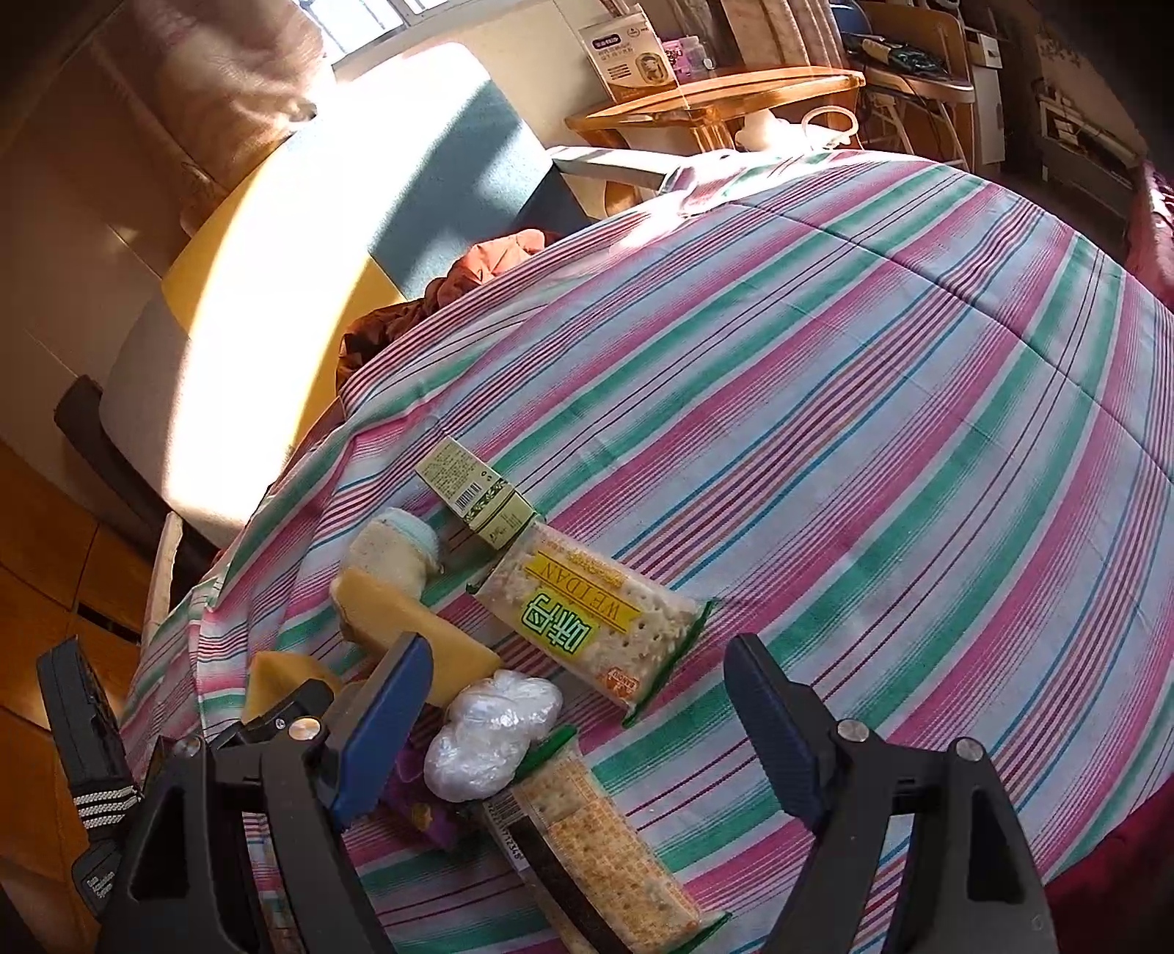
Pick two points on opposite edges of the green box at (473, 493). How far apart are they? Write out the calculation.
Real size ≈ 3.0 cm
Edges: (454, 513), (495, 471)
Size in pixels = √((495 - 454)² + (513 - 471)²) = 59 px
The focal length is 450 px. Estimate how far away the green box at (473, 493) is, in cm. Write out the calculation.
Distance = focal length · real size / size in pixels = 450 · 3.0 / 59 = 22.9 cm
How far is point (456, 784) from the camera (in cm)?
13.8
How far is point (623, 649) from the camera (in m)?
0.170
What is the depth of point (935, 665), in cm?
12.5
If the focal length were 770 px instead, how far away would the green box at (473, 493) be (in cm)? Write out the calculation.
Distance = focal length · real size / size in pixels = 770 · 3.0 / 59 = 39.2 cm
